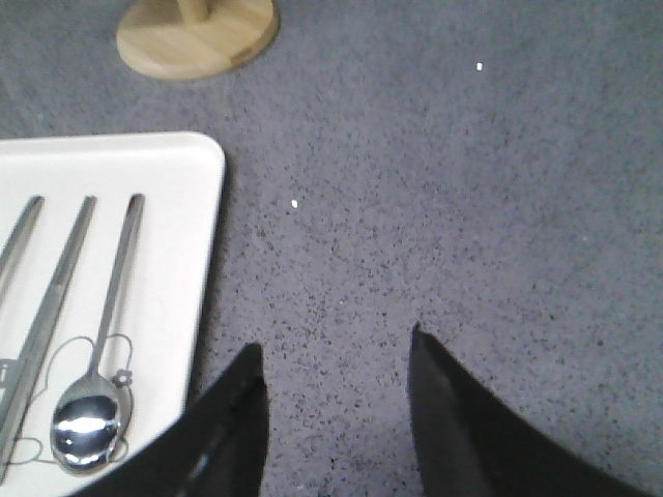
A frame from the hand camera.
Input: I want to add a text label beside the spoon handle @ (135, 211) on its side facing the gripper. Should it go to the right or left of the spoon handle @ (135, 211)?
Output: right
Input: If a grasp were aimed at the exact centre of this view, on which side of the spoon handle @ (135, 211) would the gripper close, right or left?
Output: right
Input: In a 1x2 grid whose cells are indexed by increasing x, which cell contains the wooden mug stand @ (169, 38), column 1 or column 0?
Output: column 0
